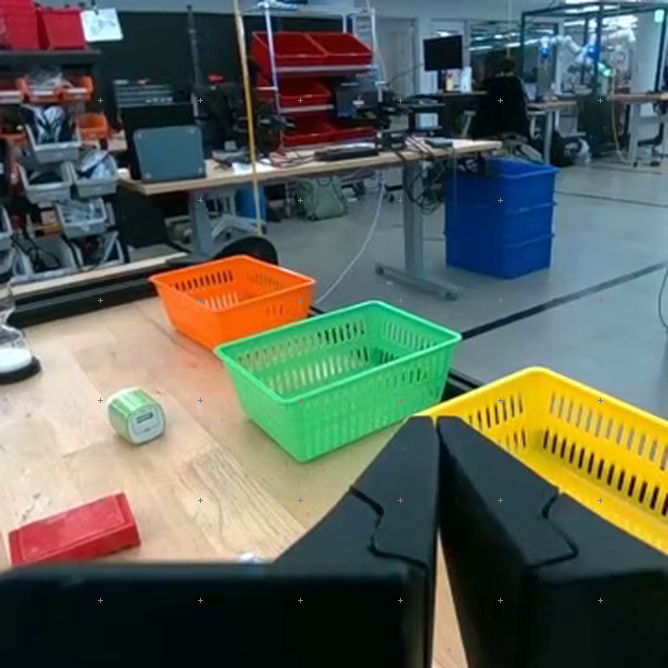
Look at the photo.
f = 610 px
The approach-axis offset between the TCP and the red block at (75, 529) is 17.2 centimetres.
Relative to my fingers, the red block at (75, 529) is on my left.
